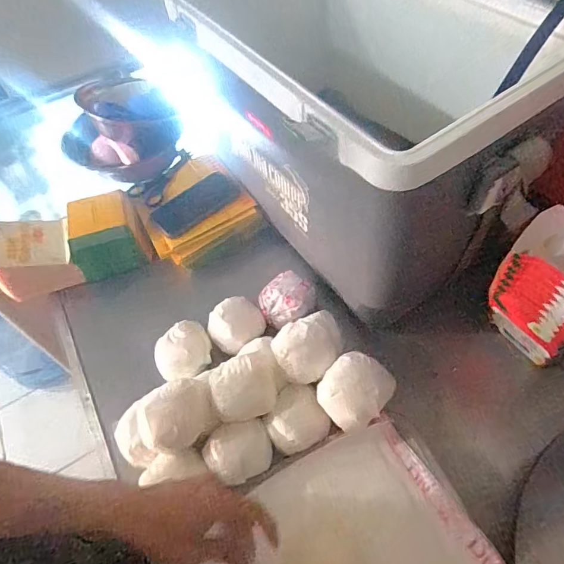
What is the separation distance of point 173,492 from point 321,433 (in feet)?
0.610

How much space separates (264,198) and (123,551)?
49.8 centimetres

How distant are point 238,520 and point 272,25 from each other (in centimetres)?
75.5

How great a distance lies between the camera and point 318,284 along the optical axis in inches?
26.82

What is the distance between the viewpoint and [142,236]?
0.717m

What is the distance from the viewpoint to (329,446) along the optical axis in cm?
56.3

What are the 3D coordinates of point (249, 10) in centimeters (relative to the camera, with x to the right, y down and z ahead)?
(-5.5, -46.0, 71.4)

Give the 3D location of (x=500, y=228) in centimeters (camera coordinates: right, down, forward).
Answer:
(25.4, -6.4, 51.1)

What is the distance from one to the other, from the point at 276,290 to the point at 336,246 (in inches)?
4.68

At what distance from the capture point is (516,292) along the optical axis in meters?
0.527

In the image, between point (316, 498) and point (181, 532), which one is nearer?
point (181, 532)

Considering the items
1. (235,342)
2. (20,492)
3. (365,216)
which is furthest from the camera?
(235,342)

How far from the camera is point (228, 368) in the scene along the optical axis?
558 millimetres

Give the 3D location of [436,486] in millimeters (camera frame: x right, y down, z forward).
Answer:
(178, 232, 536)

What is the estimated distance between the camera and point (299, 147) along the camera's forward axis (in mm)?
469

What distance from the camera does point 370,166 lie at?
0.383 m

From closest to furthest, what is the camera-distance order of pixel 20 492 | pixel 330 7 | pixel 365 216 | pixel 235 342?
pixel 20 492 → pixel 365 216 → pixel 235 342 → pixel 330 7

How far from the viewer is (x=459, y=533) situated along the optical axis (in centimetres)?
50.4

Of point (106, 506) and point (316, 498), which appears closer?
point (106, 506)

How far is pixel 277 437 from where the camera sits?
55.9cm

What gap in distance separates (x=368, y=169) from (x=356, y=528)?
39.4cm

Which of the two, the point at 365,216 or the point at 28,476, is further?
the point at 365,216

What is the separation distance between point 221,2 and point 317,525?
753 millimetres
